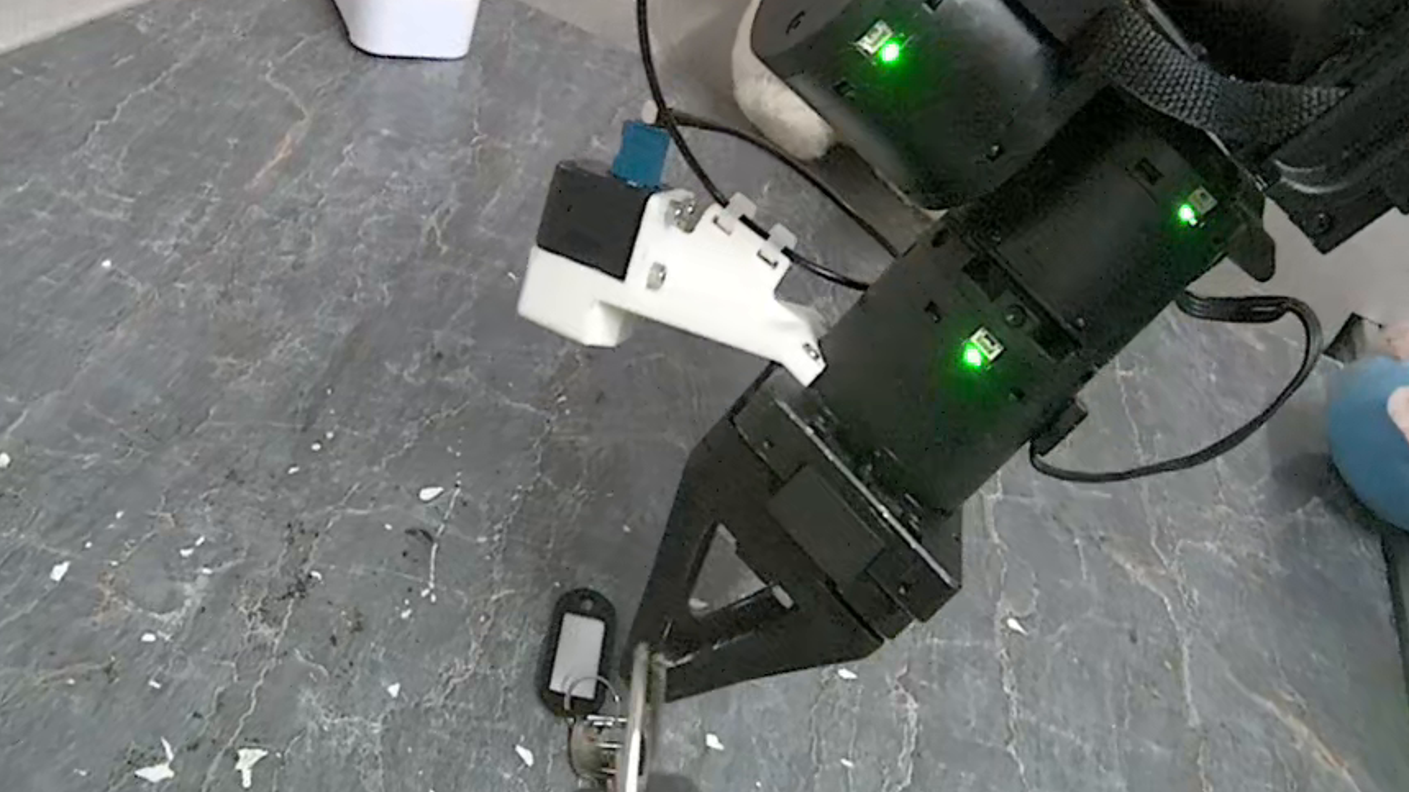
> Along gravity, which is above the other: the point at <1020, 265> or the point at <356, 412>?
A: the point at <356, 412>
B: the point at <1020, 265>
B: the point at <1020, 265>
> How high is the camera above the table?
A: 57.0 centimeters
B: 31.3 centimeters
B: 31.3 centimeters
